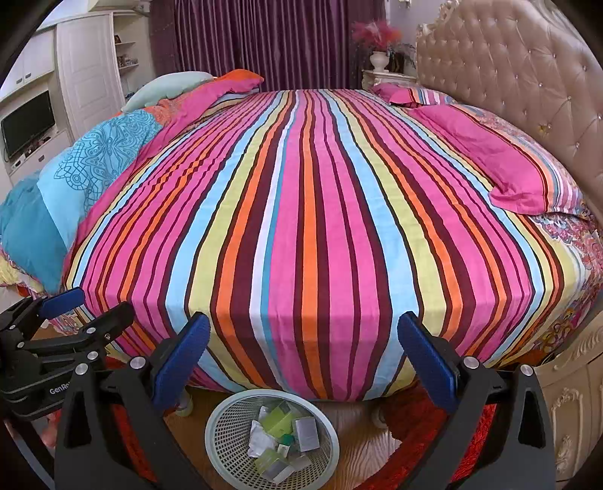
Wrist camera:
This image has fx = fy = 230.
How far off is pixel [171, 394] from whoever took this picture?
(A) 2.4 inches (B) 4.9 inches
A

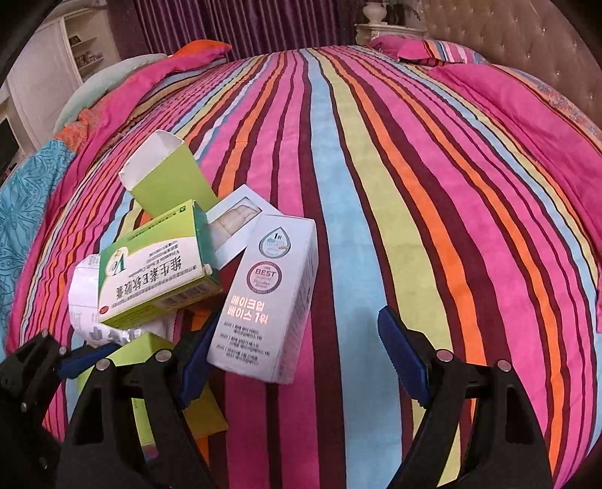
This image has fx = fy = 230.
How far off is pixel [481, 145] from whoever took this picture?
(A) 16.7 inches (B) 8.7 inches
B

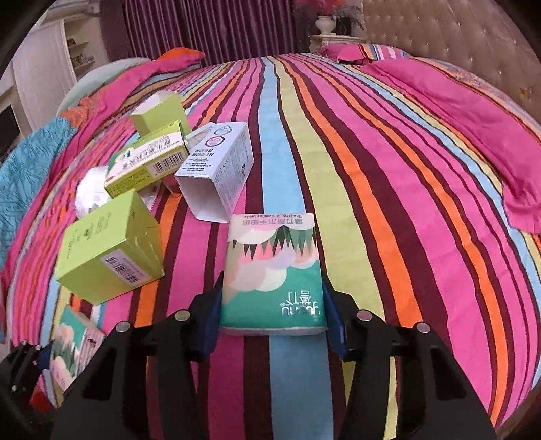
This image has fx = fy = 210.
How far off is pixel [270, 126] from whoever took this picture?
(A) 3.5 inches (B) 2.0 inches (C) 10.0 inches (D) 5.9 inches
C

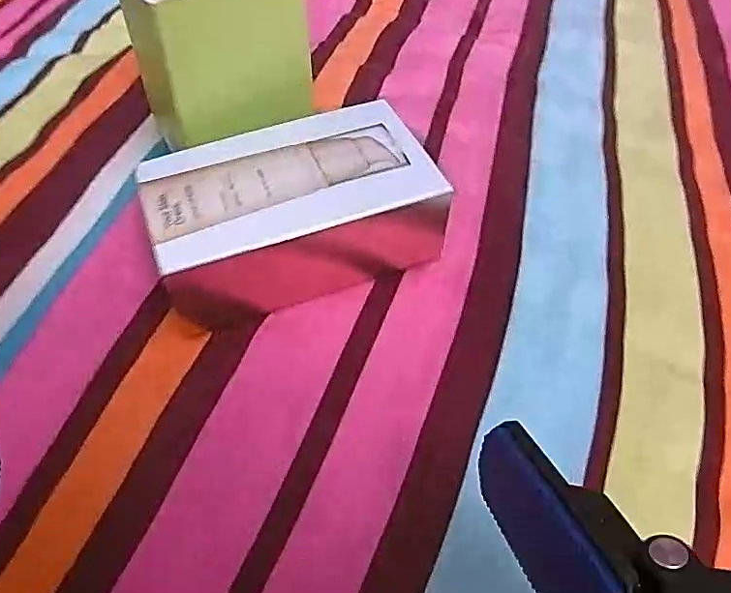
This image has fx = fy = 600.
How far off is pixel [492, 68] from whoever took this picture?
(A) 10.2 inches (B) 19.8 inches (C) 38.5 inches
A

